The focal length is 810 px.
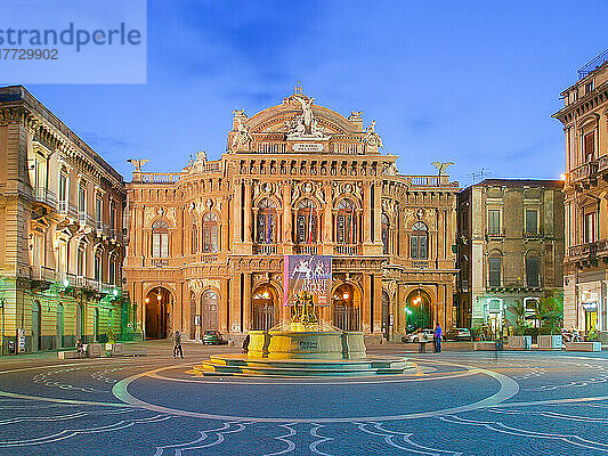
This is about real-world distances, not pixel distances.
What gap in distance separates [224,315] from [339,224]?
35.5ft

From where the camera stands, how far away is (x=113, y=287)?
197 ft

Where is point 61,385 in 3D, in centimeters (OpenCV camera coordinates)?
(-672, 437, 2241)

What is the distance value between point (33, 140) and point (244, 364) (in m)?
23.0

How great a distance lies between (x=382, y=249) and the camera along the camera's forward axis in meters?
59.0

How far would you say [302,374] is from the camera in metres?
24.9

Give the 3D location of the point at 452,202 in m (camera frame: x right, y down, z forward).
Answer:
(12.19, -2.11, 66.06)

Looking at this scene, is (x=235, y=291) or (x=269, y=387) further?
(x=235, y=291)

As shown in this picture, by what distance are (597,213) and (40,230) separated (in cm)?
3183

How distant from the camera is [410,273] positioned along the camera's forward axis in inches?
2574

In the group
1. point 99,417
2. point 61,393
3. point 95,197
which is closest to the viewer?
point 99,417

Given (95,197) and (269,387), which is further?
(95,197)

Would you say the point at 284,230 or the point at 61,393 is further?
the point at 284,230

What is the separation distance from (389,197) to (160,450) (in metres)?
53.0

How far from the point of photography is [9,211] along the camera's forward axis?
41564 millimetres

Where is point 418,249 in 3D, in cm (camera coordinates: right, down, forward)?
(939, 174, 6617)

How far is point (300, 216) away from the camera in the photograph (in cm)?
5914

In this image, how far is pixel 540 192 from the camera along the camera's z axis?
66.2 metres

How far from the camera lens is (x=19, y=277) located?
41524 millimetres

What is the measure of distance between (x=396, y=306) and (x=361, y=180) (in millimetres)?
11564

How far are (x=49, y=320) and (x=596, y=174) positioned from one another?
107ft

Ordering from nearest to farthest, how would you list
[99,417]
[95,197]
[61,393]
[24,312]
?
[99,417]
[61,393]
[24,312]
[95,197]

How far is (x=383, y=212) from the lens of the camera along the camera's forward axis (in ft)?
209
